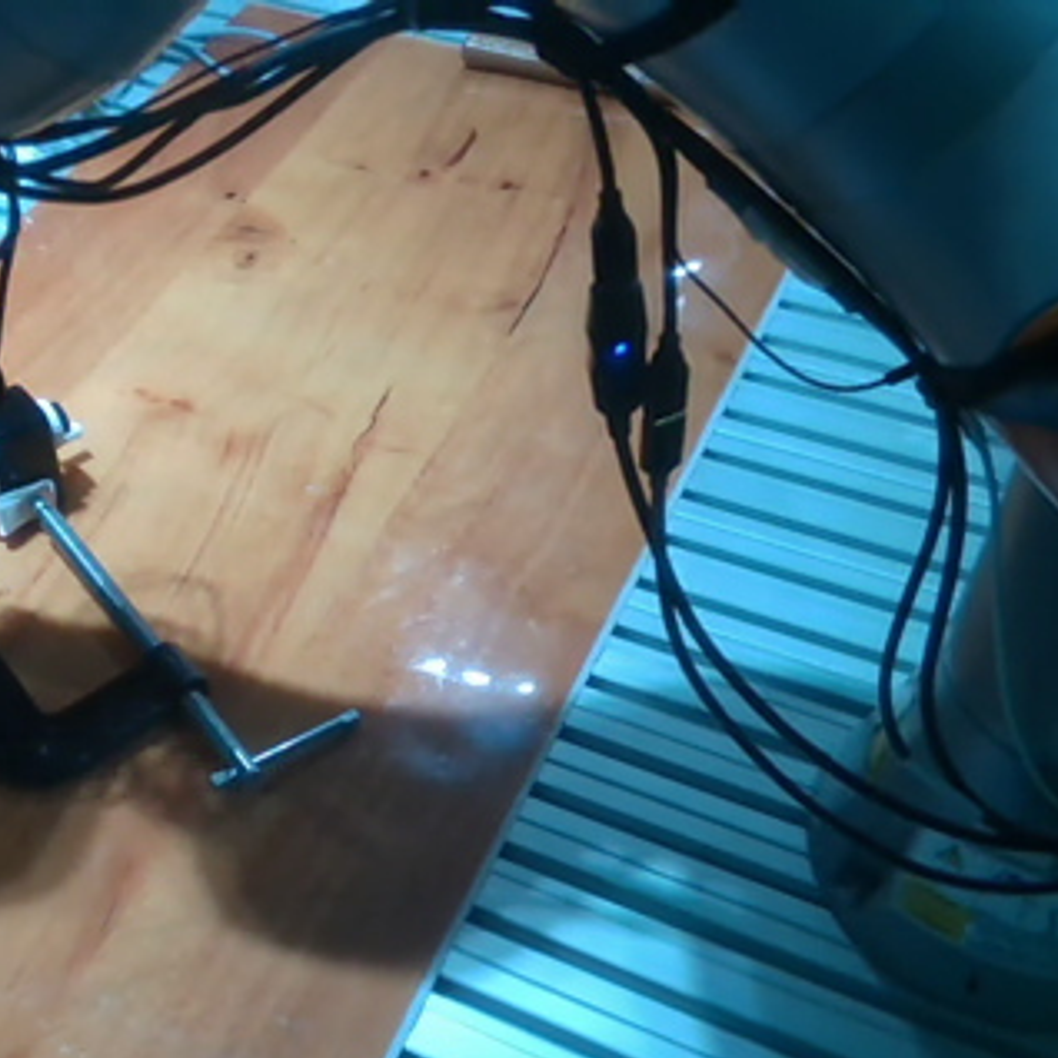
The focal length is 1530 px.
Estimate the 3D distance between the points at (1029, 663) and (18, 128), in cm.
47.8
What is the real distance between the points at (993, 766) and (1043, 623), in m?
0.068
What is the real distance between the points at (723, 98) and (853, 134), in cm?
4.3
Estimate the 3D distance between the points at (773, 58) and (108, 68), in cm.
23.1
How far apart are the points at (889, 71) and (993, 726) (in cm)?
32.7
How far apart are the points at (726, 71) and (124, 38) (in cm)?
20.7
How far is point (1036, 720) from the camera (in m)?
0.667
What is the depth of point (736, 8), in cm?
45.9
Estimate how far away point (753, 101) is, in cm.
49.2
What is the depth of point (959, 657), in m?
0.695
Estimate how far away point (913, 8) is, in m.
0.458
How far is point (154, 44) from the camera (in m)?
0.554
